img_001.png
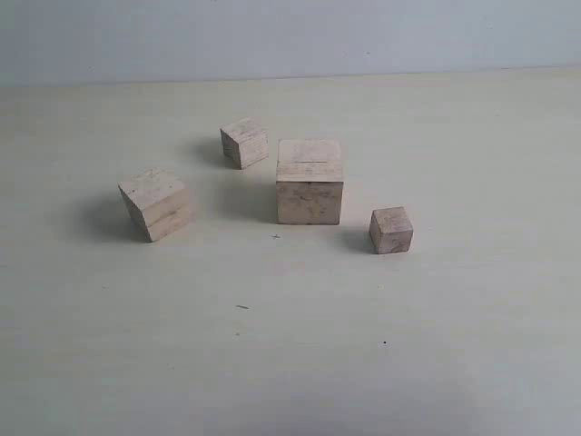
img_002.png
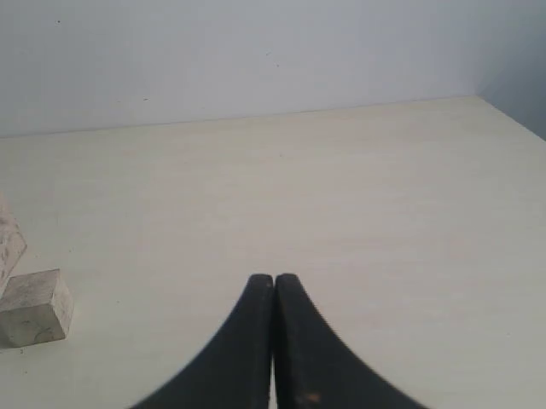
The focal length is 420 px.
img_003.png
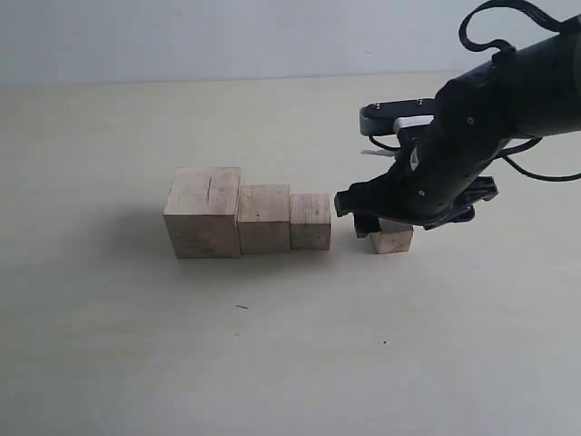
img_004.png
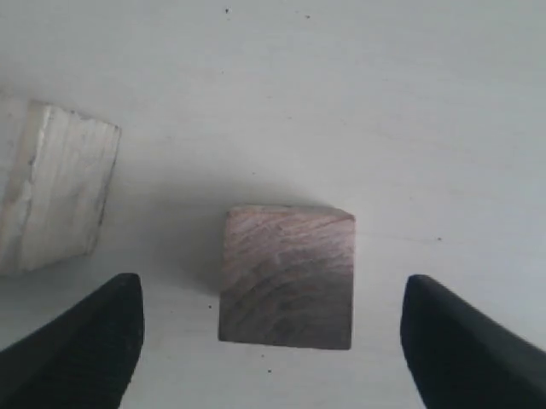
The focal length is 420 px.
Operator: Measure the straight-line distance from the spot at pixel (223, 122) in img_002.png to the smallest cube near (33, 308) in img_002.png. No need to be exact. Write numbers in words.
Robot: Four hundred twelve millimetres.
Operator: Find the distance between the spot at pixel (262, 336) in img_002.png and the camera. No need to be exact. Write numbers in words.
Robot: Eighty-four millimetres.
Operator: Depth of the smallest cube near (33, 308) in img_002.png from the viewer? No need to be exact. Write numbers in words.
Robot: Three hundred seven millimetres.
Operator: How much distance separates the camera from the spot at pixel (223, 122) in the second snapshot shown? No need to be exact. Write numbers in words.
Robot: Six hundred fifty-nine millimetres.
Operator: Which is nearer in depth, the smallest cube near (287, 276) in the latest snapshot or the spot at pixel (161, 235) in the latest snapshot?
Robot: The smallest cube near (287, 276) in the latest snapshot.
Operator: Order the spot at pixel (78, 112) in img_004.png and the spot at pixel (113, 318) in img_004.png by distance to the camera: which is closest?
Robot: The spot at pixel (113, 318) in img_004.png.
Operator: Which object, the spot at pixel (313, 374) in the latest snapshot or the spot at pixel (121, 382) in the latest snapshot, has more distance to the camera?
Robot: The spot at pixel (313, 374) in the latest snapshot.
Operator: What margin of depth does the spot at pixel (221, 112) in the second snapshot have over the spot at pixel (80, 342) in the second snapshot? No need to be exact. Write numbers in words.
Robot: Three hundred forty-eight millimetres.
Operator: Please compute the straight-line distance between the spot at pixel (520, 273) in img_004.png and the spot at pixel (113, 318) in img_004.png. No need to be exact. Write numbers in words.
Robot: One hundred forty-three millimetres.
